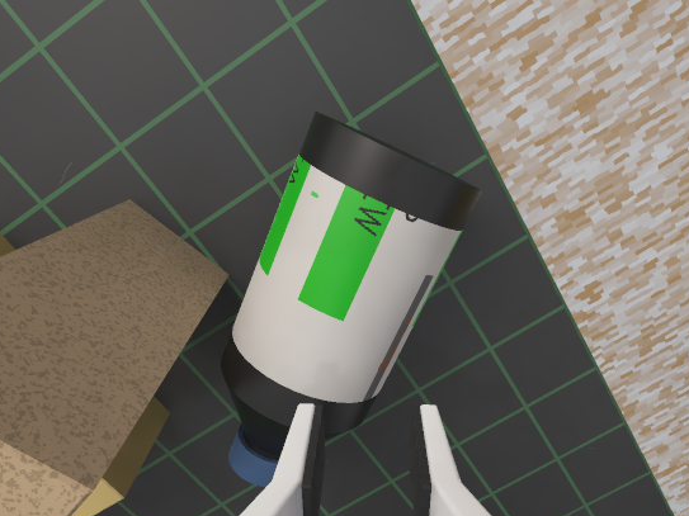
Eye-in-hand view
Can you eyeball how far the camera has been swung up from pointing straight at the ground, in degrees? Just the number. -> 16
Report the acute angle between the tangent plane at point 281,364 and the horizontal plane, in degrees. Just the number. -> 22
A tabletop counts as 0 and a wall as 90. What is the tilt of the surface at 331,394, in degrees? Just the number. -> 16
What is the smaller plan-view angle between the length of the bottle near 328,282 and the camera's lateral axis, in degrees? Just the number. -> 67
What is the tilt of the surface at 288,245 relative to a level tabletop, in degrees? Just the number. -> 50
